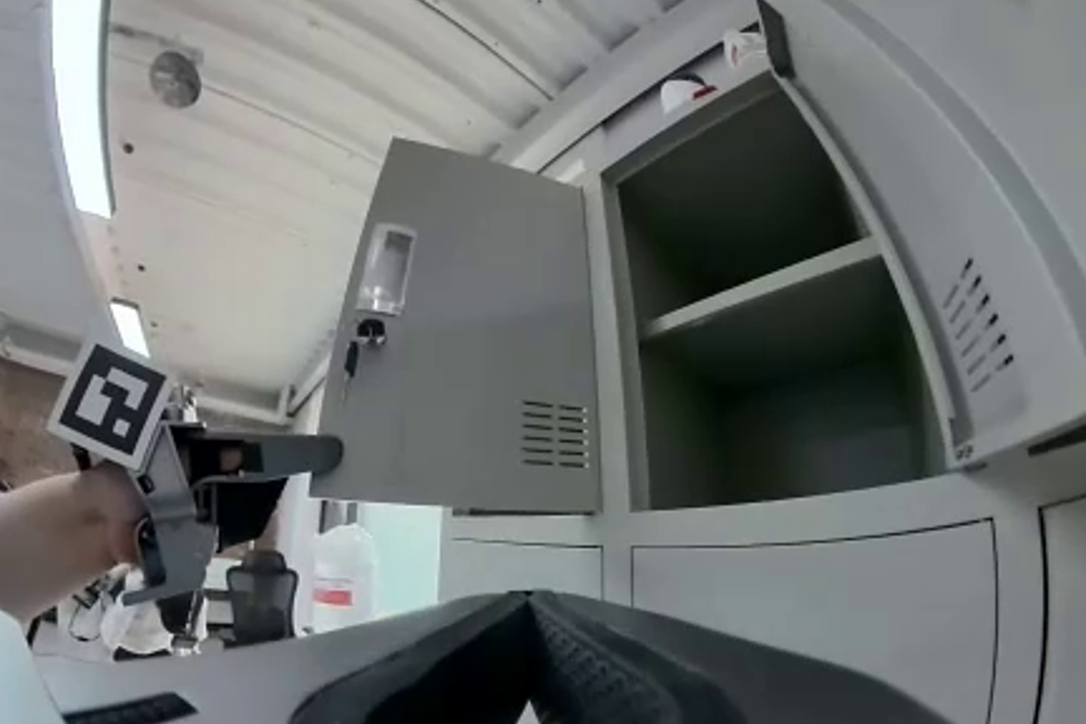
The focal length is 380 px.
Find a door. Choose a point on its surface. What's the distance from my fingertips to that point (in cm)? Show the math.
Where the fingertips would meet: at (505, 584), depth: about 10.7 cm
Door: at (478, 355), depth: about 33.8 cm
Forward = object depth - fingertip depth = 33.8 - 10.7 = 23.1 cm
Right of the fingertips: about -3.8 cm
Down from the fingertips: about -9.8 cm
Total distance = sqrt(forward^2 + right^2 + down^2) = sqrt(23.1^2 + (-3.8)^2 + (-9.8)^2) = 25.4 cm
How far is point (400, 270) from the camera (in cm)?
32.7
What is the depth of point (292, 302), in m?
2.514
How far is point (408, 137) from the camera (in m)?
1.386
